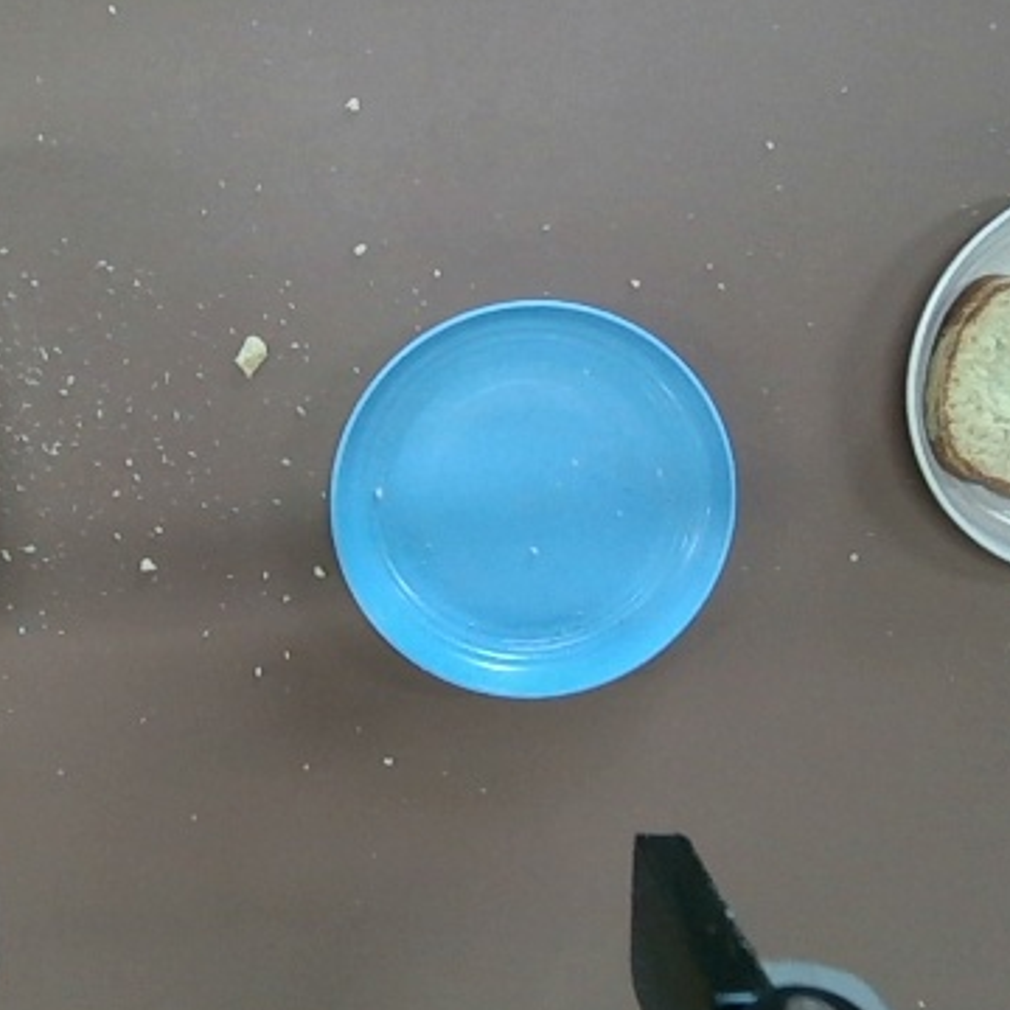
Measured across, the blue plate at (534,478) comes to 19.6 cm.
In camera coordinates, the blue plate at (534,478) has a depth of 54.6 cm.
